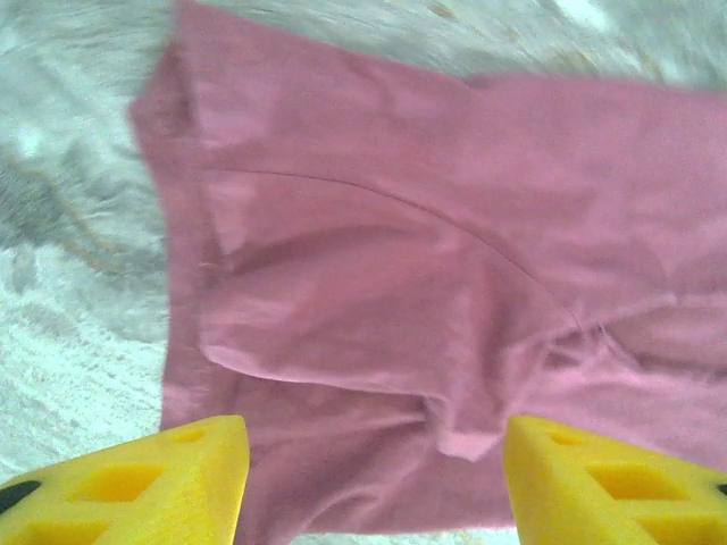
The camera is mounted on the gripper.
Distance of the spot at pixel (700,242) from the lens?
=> 22.0 cm or so.
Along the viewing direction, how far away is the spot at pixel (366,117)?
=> 20.7 cm, roughly.
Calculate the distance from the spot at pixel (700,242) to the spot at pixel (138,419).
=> 29.6 cm
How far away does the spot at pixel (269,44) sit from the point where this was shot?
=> About 20.1 cm from the camera.
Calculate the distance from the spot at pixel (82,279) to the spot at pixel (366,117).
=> My estimate is 15.7 cm.
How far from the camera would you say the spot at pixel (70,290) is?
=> Maybe 21.4 cm.
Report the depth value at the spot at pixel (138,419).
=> It's 22.4 cm away.
